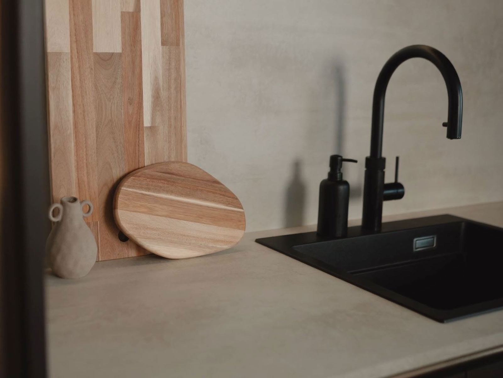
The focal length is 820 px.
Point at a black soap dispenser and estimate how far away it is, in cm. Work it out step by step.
Location: (333, 201)
Opposite edges: (330, 236), (337, 155)
Size in the image = √((337 − 330)² + (236 − 155)²) = 81 px
Physical size ≈ 18.2 cm
Distance = focal length × physical size ÷ size in the image = 820 × 18.2 ÷ 81 = 184.2 cm
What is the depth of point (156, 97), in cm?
165.8
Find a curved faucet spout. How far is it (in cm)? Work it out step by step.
Location: (378, 116)
Opposite edges: (362, 226), (435, 49)
Size in the image = √((435 − 362)² + (226 − 49)²) = 191 px
Physical size ≈ 44.0 cm
Distance = focal length × physical size ÷ size in the image = 820 × 44.0 ÷ 191 = 188.9 cm
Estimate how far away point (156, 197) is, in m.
1.63
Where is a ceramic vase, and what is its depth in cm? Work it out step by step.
Location: (70, 240)
Opposite edges: (69, 196), (71, 277)
Size in the image = √((71 − 69)² + (277 − 196)²) = 81 px
Physical size ≈ 15.0 cm
Distance = focal length × physical size ÷ size in the image = 820 × 15.0 ÷ 81 = 151.9 cm
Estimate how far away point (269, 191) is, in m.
1.90
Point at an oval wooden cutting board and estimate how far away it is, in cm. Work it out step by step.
Location: (178, 210)
Opposite edges: (114, 196), (244, 226)
Size in the image = √((244 − 114)² + (226 − 196)²) = 133 px
Physical size ≈ 26.9 cm
Distance = focal length × physical size ÷ size in the image = 820 × 26.9 ÷ 133 = 165.8 cm
